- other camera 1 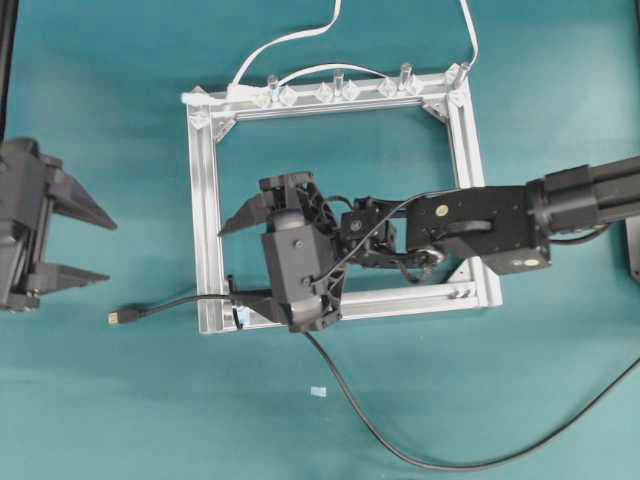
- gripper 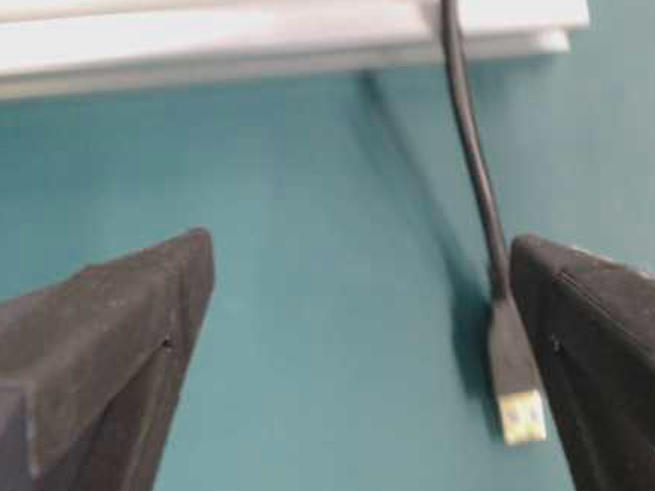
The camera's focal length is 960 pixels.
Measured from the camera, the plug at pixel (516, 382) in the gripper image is 27 centimeters away.
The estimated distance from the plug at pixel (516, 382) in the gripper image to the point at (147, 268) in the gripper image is 15 centimeters.
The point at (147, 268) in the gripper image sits 14 centimeters from the camera.
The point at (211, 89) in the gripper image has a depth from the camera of 29 centimeters.
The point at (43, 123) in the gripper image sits 28 centimeters from the camera.
